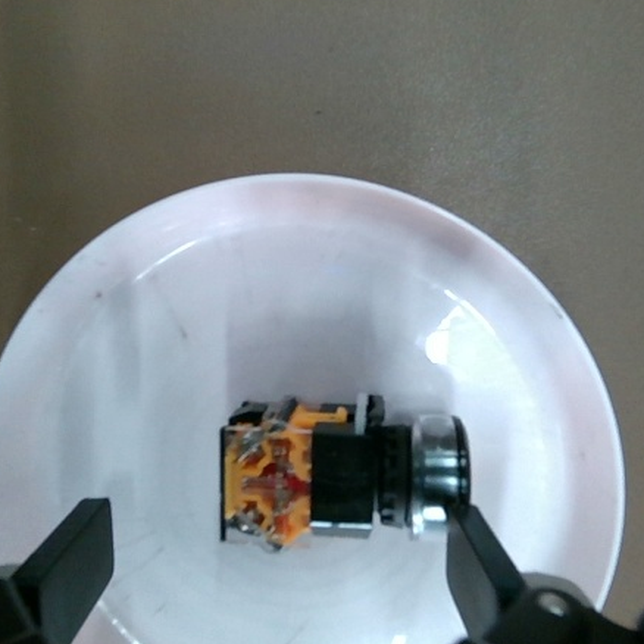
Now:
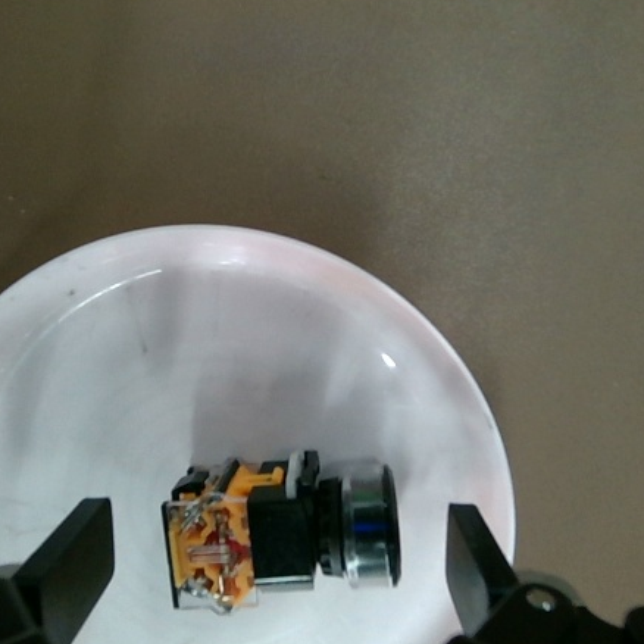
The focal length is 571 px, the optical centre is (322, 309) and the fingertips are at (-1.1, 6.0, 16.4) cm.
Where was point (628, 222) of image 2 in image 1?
out of view
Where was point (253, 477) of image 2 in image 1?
[314, 414]
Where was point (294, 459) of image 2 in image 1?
[360, 400]
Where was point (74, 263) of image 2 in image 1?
[92, 260]
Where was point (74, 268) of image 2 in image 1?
[93, 265]
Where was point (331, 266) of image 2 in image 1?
[351, 194]
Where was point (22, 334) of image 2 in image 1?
[62, 348]
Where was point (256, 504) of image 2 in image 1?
[322, 436]
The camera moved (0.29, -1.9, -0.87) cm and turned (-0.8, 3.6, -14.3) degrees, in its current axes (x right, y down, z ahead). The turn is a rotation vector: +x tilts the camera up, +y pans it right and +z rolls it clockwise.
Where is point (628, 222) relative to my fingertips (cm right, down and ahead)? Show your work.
Match in image 1: out of view, so can't triangulate
Depth by eye ~ 17.1 cm
Right of the camera = (x - centre x) * depth / focal length = (628 - 322) * 17.1 / 571 = 9.2 cm
Down from the camera = (y - centre y) * depth / focal length = (222 - 309) * 17.1 / 571 = -2.6 cm
Offset = (right, down, depth) - fingertips = (9.2, -2.6, 17.1) - (-1.1, 6.0, 16.4) = (10.3, -8.6, 0.7) cm
Between the fingers? no
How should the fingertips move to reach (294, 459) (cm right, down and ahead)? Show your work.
Match in image 1: (360, 400)
Lens distortion: small
With the camera's turn undone = (360, 400) rotated by (0.8, -3.6, 14.3) degrees = (302, 394)
Shift in y = 394 - 459 = -65 px
Pixels from centre = 394 - 309 = 85 px
Depth = (focal length * move down - pixels from centre * move ahead) / shift = (571 * (-1.9) - 85 * (-0.87)) / (-65) = (-1084.9 - (-73.95)) / (-65) = -1010.95 / (-65) = 15.6 cm
Right of the camera = (x - centre x) * depth / focal length = (294 - 322) * 15.6 / 571 = -0.8 cm
Down from the camera = (y - centre y) * depth / focal length = (459 - 309) * 15.6 / 571 = 4.1 cm
Offset = (right, down, depth) - fingertips = (-0.8, 4.1, 15.6) - (-1.1, 6.0, 16.4) = (0.3, -1.9, -0.8) cm
Between the fingers? no
